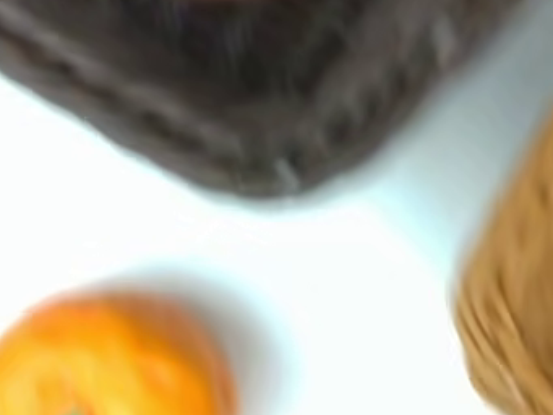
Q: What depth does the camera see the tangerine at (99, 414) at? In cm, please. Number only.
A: 24.7
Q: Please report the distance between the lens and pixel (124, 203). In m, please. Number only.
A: 0.302
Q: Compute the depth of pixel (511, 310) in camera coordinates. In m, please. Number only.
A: 0.223
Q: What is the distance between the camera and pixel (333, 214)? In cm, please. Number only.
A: 29.7
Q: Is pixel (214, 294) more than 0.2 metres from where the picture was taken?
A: Yes.
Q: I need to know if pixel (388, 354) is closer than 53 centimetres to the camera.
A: Yes.
